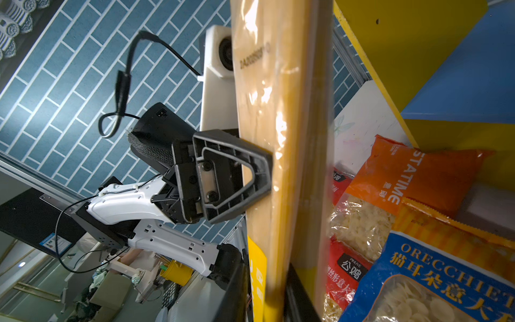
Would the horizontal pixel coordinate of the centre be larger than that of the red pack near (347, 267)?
no
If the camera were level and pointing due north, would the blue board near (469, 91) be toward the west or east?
east
